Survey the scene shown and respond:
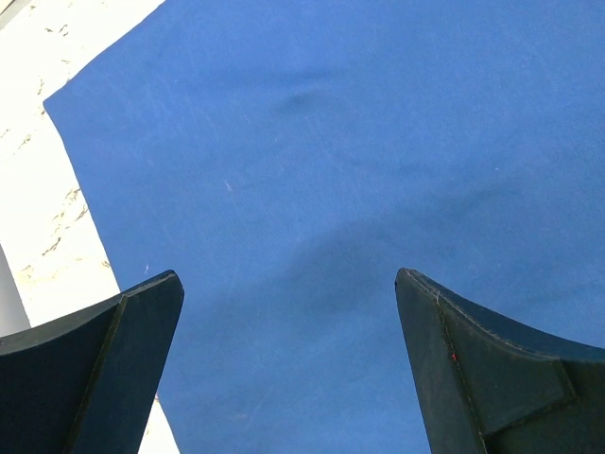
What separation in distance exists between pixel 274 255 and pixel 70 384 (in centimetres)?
18.8

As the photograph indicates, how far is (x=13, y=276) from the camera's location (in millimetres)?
360

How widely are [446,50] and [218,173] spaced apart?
17.2cm

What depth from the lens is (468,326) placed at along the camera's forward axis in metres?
0.086

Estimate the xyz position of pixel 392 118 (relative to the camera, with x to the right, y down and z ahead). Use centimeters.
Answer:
(5.5, -7.2, 23.4)

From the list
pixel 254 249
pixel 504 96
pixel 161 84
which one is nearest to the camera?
pixel 504 96

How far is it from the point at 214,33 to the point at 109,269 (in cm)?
21.1

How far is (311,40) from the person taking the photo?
249 mm

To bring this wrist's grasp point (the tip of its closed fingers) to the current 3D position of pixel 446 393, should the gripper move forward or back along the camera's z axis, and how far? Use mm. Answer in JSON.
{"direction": "back", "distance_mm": 50}

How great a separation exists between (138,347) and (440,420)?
90 millimetres

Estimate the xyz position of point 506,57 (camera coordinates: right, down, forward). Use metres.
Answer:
(0.116, -0.101, 0.212)

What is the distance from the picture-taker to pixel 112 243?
0.313 metres

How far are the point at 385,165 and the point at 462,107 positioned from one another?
0.056 metres

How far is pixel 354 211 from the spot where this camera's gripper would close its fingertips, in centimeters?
10.7

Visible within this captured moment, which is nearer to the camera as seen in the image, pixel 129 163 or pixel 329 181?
pixel 329 181

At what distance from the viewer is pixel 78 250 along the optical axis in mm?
329

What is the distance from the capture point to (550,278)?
207mm

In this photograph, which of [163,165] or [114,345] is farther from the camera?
[163,165]

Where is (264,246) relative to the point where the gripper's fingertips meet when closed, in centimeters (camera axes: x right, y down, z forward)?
(-2.3, -0.8, 11.6)

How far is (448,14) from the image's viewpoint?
221 mm

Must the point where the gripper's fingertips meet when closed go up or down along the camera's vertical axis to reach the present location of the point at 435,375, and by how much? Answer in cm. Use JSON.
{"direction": "down", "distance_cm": 2.3}

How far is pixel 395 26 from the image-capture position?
231 mm

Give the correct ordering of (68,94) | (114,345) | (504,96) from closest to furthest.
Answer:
(114,345) → (504,96) → (68,94)

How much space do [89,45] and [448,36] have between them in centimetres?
29.2

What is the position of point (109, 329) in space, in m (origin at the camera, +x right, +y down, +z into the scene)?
(-0.050, 0.025, 0.093)

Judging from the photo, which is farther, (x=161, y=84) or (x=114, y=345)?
(x=161, y=84)

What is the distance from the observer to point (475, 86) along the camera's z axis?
8.55 inches
